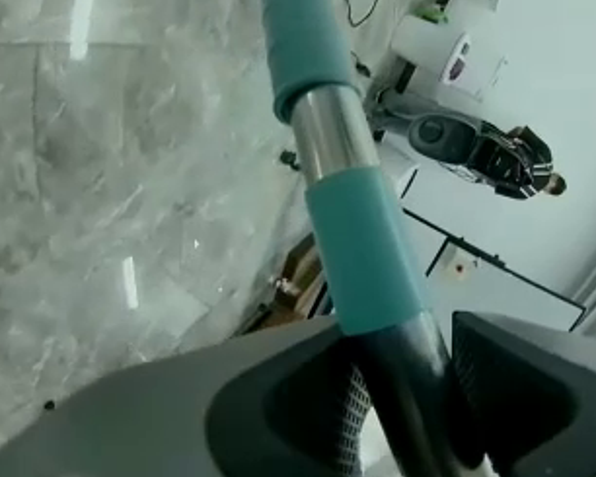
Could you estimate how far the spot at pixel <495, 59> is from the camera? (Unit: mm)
Approximately 1408 mm.
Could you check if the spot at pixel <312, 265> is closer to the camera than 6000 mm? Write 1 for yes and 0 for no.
1
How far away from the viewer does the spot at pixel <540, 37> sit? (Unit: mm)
That's 1344 mm.
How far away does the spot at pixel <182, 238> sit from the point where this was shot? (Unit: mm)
About 999 mm.
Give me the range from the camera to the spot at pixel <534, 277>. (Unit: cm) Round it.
227 cm.
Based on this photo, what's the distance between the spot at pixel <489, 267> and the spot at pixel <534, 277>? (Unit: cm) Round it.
172 cm
